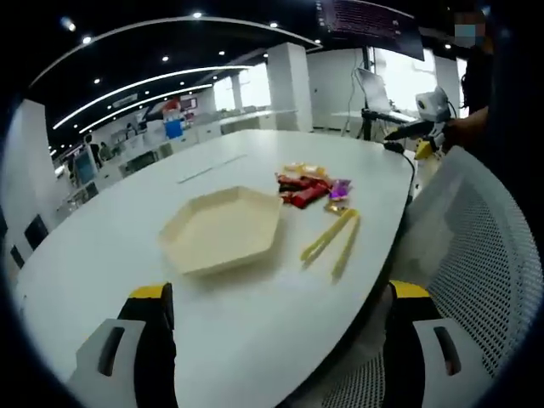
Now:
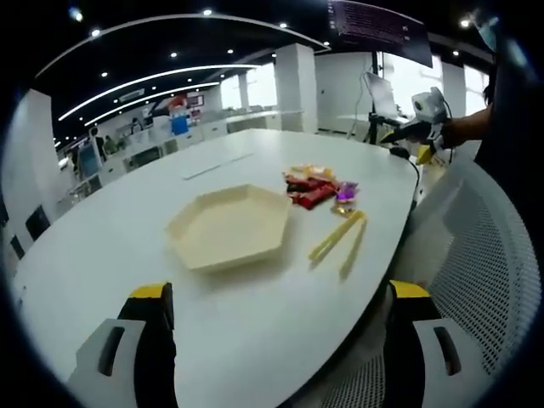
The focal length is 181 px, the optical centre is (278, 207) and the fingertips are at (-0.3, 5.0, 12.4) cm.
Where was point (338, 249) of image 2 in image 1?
[331, 248]
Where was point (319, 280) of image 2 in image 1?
[312, 281]
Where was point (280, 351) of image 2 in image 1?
[274, 353]
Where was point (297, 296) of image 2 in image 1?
[289, 297]
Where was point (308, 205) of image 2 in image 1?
[301, 204]
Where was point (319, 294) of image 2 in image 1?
[312, 295]
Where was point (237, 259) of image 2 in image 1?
[229, 262]
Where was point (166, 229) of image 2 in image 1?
[161, 232]
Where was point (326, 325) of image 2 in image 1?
[321, 326]
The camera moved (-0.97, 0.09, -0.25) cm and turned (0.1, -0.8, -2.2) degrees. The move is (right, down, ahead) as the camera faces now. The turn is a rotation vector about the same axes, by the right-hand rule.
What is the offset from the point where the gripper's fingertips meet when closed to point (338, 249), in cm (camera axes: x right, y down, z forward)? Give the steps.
Match in image 1: (331, 248)
Lens distortion: small
With the camera's turn undone = (331, 248) rotated by (-0.1, 0.8, 2.2) degrees = (332, 251)
Parallax in x = 332 − 338 = -6 px, too small to triangulate
Estimated depth ≈ 24.9 cm
Right of the camera ≈ 8.7 cm
Down from the camera ≈ 6.1 cm
Offset = (right, down, depth) − fingertips = (8.7, 6.1, 24.9) − (-0.3, 5.0, 12.4) = (9.0, 1.1, 12.5) cm
If I closed now, would that point be between the fingertips? no
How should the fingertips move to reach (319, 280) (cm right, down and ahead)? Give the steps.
Match in image 1: (312, 281)
Lens distortion: small
With the camera's turn undone = (312, 281) rotated by (-0.1, 0.8, 2.2) degrees = (312, 283)
Parallax in x = 312 − 319 = -7 px, too small to triangulate
Estimated depth ≈ 20.8 cm
Right of the camera ≈ 5.1 cm
Down from the camera ≈ 9.1 cm
Offset = (right, down, depth) − fingertips = (5.1, 9.1, 20.8) − (-0.3, 5.0, 12.4) = (5.4, 4.1, 8.4) cm
If I closed now, would that point be between the fingertips? no
